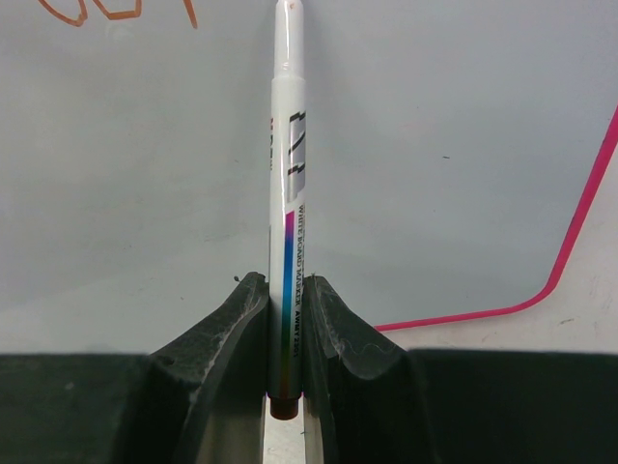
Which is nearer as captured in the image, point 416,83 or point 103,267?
point 416,83

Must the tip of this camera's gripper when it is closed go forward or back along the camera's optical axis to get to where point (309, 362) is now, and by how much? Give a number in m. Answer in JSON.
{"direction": "back", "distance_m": 0.048}

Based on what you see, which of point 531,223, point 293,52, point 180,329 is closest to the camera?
point 293,52

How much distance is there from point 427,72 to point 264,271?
0.391 feet

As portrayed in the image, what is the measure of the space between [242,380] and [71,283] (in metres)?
0.18

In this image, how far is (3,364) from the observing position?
1.22 inches

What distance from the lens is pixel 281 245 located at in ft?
0.40

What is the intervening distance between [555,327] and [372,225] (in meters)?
0.16

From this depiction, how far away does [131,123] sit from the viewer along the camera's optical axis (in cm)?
15.1

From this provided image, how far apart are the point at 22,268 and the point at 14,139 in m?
0.08

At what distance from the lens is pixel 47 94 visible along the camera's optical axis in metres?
0.14

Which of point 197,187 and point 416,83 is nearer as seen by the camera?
point 416,83

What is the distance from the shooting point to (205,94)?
0.14 metres

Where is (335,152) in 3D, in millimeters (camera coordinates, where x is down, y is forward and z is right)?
(-31, 166, 10)

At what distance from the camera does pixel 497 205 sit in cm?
19.3

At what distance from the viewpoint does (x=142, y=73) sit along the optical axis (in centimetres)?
13.8

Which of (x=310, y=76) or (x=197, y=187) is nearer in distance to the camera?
(x=310, y=76)

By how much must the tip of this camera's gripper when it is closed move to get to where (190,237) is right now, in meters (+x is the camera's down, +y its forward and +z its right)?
(-0.015, 0.044, -0.047)

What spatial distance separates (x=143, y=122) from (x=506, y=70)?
0.429 ft

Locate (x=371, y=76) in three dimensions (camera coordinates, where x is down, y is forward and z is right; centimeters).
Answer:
(-5.4, 14.6, 2.1)

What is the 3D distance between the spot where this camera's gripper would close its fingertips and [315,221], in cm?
4.9

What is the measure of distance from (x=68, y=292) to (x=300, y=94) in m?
0.17

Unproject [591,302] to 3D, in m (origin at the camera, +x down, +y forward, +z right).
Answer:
(0.045, 0.274, 0.181)

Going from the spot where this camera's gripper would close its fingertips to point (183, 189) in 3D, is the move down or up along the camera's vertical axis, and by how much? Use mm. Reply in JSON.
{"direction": "up", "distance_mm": 36}

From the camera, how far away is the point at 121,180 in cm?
16.8

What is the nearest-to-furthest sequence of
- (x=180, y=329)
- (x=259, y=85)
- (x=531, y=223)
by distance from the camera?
(x=259, y=85) → (x=531, y=223) → (x=180, y=329)

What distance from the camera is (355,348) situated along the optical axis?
0.08 meters
